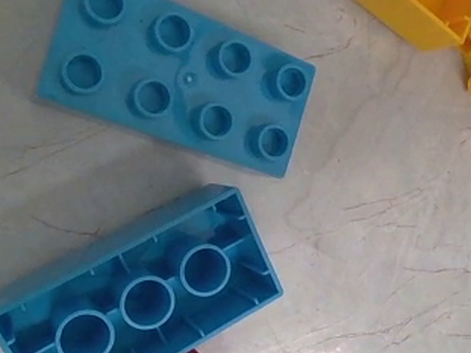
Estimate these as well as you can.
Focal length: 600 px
The real width of the flat blue plate is roughly 3.2 cm.
The estimate for the length of the flat blue plate is 6.3 cm.
The flat blue plate at (176, 68) and the blue brick at (131, 302) sit about 5.7 cm from each other.
